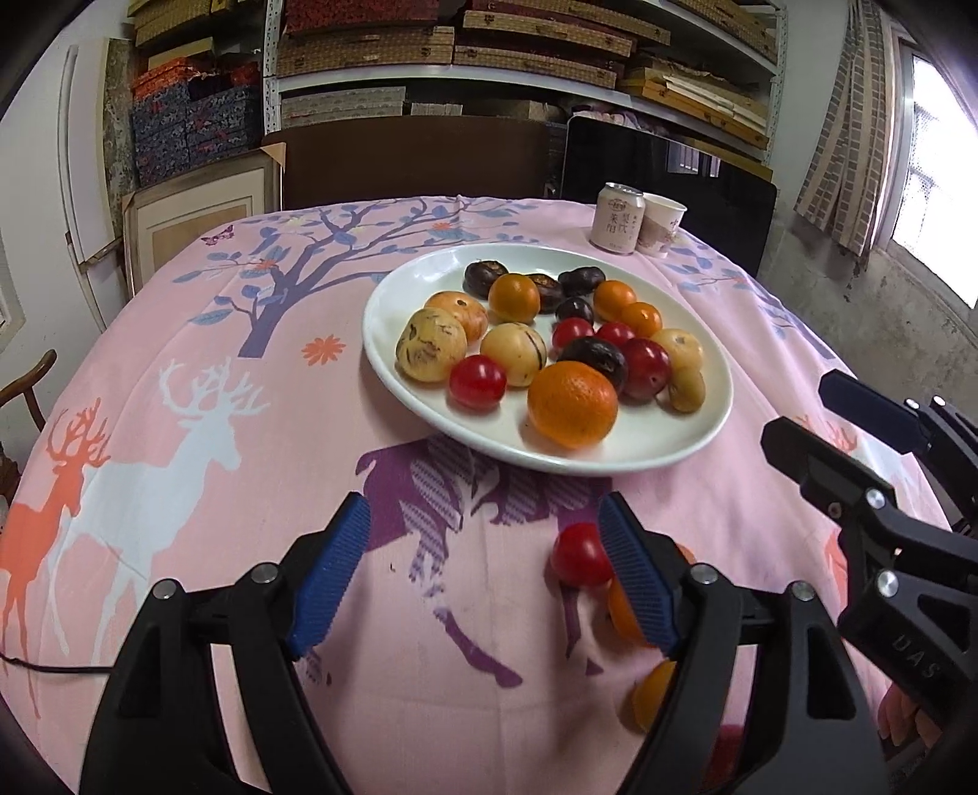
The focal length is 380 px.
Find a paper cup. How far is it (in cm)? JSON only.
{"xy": [661, 222], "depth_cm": 43.3}
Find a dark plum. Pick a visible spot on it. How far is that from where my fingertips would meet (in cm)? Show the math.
Where the fingertips would meet: pixel (482, 500), depth ≈ 13.1 cm
Dark plum: pixel (596, 361), depth ≈ 19.8 cm
Forward = object depth - fingertip depth = 19.8 - 13.1 = 6.7 cm
Right of the fingertips ≈ 6.2 cm
Down from the fingertips ≈ -5.7 cm
Distance = √(forward² + right² + down²) = √(6.7² + 6.2² + (-5.7)²) = 10.8 cm
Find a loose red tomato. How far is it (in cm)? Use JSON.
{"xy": [578, 555], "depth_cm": 14.0}
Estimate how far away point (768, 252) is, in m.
1.238
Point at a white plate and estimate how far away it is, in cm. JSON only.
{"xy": [702, 421], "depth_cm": 20.0}
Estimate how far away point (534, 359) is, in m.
0.212
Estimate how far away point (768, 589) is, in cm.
14.2
